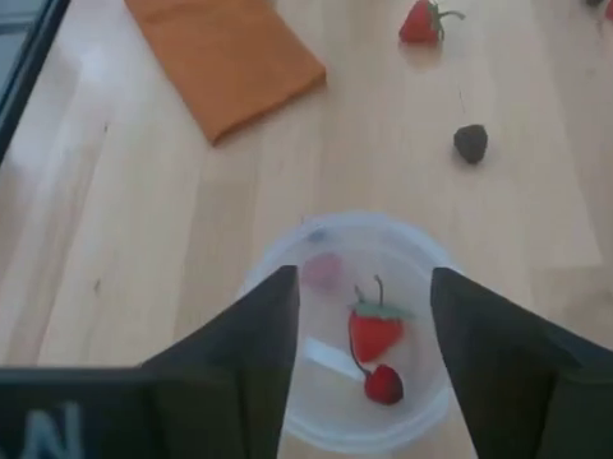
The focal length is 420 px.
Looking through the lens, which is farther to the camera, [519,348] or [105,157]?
[105,157]

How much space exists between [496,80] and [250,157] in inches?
8.19

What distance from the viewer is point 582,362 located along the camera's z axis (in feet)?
0.199

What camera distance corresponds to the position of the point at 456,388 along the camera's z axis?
9.1 cm

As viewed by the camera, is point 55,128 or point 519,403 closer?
point 519,403

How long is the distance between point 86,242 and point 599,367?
1.096ft

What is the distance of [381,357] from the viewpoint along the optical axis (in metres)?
0.243

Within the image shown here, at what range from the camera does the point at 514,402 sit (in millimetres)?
69

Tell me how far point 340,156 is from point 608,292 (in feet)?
0.658

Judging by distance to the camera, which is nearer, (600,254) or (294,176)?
(600,254)

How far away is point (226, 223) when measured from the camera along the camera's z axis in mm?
308

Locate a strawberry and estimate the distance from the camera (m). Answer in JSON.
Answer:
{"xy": [373, 332], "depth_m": 0.239}

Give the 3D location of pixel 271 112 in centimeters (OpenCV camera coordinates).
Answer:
(-2.9, -9.7, 34.8)

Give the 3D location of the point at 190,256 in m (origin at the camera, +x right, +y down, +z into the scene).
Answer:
(-0.082, 0.019, 0.301)

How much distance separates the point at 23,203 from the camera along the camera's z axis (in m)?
0.346

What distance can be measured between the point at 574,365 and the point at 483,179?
10.06 inches

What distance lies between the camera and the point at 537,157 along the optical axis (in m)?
0.294

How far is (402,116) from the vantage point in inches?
12.88
